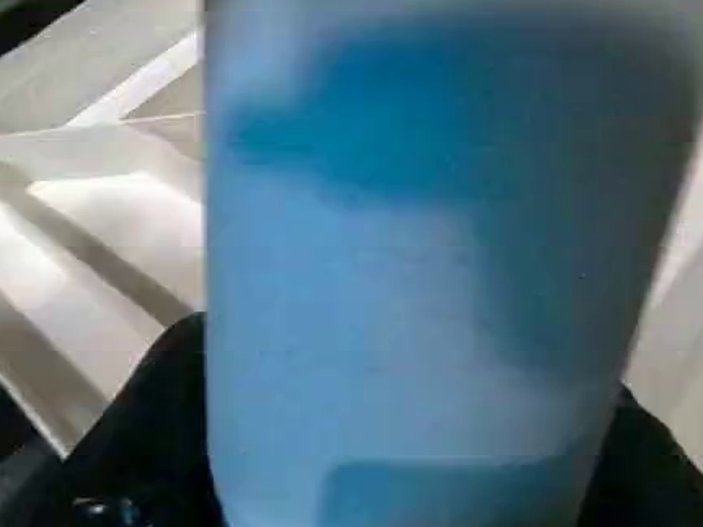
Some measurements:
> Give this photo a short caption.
A blurry pale blue and white object fills the view between dark gripper parts.
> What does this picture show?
It shows a blurred, pale object with blue patches very close to the camera, with black gripper parts below and whitish angled surfaces behind.
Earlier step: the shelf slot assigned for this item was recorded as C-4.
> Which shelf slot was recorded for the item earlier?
The recorded shelf slot was C-4.
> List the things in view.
Blurry blue and white object, black gripper parts, pale angular surfaces
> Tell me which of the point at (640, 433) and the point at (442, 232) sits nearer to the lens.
The point at (442, 232)
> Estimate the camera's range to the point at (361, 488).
Around 2.4 in
